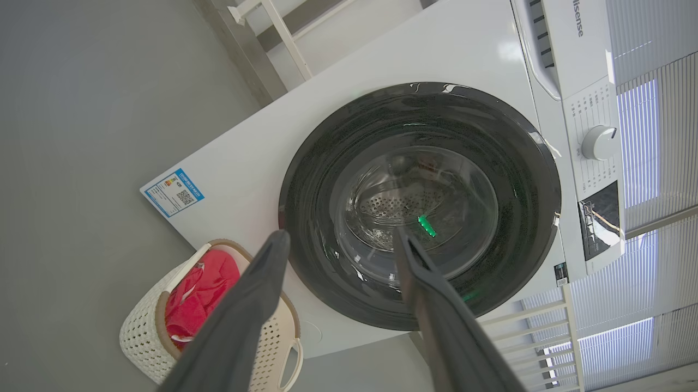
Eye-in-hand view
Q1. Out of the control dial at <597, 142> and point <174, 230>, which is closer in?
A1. the control dial at <597, 142>

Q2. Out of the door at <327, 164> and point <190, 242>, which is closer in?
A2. the door at <327, 164>

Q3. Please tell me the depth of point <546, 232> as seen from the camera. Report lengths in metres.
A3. about 0.427 metres

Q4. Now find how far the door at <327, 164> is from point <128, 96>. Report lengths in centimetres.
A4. about 47.8 centimetres

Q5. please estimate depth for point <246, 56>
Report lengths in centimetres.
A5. about 87.8 centimetres

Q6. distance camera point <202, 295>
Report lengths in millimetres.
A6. about 407 millimetres

